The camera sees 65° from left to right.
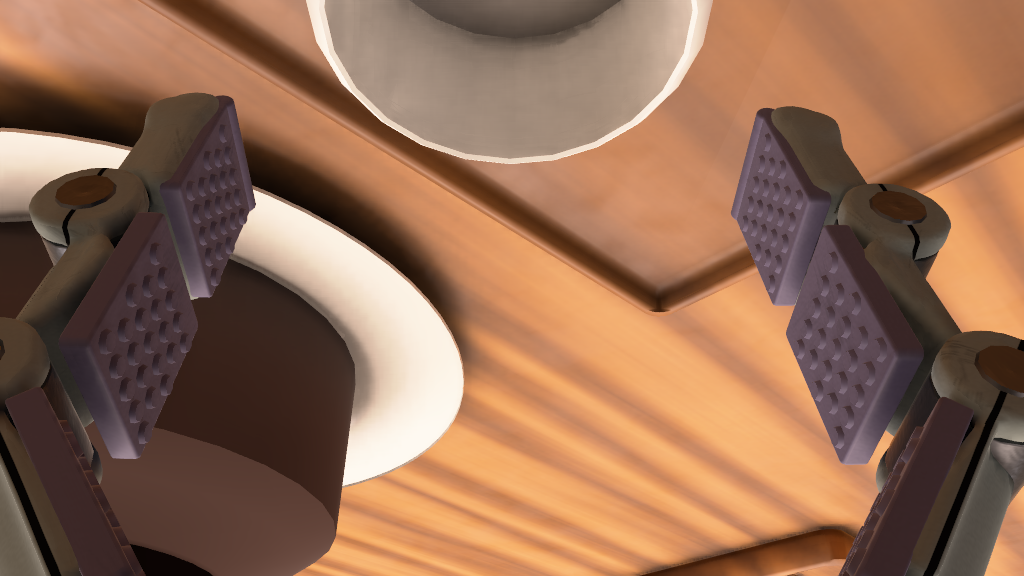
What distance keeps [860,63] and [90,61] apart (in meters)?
0.251

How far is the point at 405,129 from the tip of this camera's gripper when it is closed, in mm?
75

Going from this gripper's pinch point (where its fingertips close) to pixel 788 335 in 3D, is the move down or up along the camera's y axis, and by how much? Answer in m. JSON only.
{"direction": "down", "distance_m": 0.026}

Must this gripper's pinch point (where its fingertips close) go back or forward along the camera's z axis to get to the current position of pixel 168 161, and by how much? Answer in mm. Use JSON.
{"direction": "back", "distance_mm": 21}

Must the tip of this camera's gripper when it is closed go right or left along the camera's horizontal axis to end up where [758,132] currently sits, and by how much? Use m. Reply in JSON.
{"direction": "right", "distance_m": 0.045}

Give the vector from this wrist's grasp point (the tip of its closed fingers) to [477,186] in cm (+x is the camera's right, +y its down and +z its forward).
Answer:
(-1.0, -1.9, 16.1)

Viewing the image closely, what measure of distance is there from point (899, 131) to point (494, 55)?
0.479 feet

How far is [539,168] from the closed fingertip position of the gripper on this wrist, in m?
0.162

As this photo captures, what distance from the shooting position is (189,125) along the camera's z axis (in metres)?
0.126

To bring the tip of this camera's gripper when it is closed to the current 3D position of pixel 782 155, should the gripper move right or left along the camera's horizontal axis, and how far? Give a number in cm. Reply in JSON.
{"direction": "right", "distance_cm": 4.6}

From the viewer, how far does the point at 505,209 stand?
0.306 metres

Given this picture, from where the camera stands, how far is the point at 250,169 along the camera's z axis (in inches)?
11.99

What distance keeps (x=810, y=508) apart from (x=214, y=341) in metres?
0.455

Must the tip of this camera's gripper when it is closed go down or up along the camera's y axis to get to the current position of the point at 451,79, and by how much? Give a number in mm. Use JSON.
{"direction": "up", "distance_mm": 41}

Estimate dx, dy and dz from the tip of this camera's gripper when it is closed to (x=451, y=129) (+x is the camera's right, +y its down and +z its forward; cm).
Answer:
(-1.4, -2.5, 8.1)

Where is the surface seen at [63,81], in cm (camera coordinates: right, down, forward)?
(-15.2, -7.0, 27.1)

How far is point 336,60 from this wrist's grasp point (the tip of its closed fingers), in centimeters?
7.2

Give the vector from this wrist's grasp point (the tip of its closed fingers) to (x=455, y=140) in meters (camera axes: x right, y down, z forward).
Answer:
(-0.013, -0.021, 0.079)

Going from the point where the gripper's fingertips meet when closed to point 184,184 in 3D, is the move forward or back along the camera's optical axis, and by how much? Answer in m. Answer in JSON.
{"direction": "back", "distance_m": 0.022}

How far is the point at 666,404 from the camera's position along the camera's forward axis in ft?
1.498
